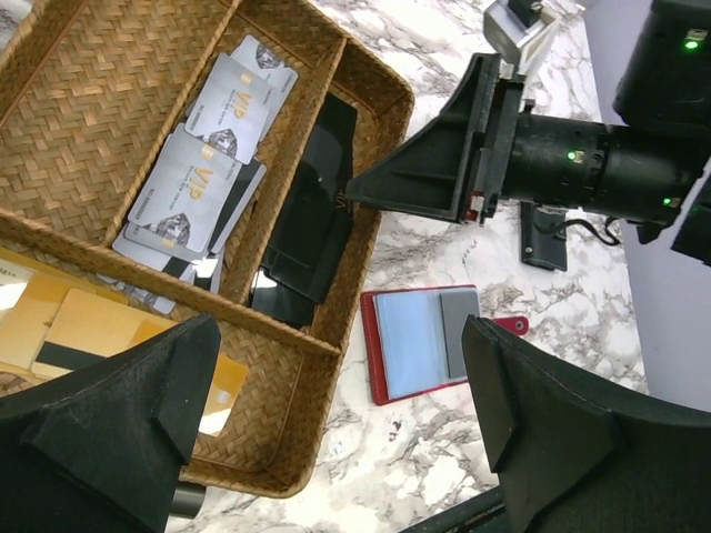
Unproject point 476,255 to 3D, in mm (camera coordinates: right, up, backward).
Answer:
(136, 19, -507)

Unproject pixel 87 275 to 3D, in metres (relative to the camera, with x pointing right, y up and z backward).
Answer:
(-0.178, -0.003, -0.282)

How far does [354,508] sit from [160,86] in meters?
0.38

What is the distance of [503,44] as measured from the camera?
29.4 centimetres

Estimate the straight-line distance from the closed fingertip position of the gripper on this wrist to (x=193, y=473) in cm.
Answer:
16.9

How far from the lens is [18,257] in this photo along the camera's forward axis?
25.8cm

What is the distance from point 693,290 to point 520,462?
29.28 inches

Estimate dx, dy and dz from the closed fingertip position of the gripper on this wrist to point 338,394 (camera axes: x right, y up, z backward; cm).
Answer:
(-1.2, -8.8, -22.9)

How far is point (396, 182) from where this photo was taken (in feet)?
0.95

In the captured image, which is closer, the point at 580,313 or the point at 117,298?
the point at 117,298

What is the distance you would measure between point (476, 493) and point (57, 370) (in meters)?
0.40

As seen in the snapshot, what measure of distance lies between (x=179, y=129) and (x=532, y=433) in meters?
0.32

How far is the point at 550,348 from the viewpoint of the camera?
0.56 metres

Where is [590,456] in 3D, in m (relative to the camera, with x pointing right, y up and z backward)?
(0.039, -0.031, -0.072)

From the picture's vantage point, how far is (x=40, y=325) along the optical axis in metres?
0.26

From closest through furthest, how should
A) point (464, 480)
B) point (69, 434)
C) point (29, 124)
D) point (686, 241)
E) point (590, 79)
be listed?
1. point (69, 434)
2. point (686, 241)
3. point (29, 124)
4. point (464, 480)
5. point (590, 79)

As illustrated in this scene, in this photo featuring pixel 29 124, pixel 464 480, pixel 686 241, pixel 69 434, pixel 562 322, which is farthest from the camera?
pixel 562 322

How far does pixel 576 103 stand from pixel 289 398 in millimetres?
659

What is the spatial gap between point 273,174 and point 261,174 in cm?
1.2

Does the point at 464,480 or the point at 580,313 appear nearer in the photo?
the point at 464,480

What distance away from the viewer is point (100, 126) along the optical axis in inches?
11.88

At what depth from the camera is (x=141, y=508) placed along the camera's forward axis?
10.0 centimetres

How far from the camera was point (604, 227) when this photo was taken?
68.5 centimetres

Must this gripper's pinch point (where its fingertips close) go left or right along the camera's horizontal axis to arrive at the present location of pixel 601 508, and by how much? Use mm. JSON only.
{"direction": "right", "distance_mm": 46}

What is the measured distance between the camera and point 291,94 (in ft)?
1.29

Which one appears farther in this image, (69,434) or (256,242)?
(256,242)

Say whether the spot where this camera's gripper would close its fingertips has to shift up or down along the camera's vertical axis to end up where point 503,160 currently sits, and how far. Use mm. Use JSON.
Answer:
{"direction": "up", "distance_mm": 86}
